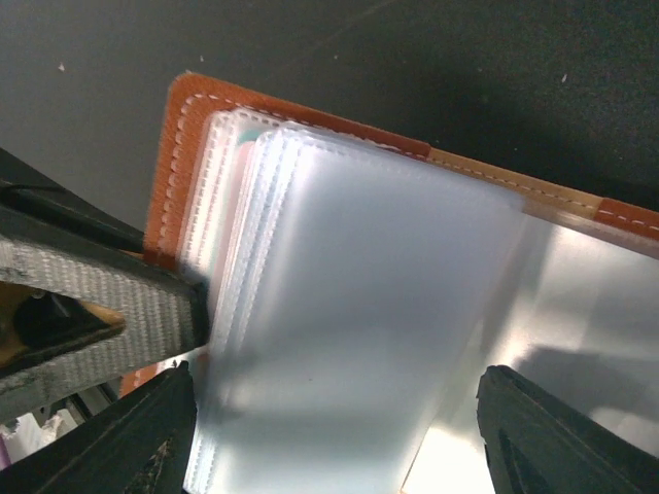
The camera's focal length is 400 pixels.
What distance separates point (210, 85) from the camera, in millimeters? 80 mm
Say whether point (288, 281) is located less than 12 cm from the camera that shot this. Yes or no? yes
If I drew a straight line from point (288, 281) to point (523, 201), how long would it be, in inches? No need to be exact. 2 in
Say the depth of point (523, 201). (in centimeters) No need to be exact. 9 cm
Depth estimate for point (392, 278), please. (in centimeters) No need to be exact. 8 cm
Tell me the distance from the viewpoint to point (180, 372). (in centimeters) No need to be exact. 9 cm
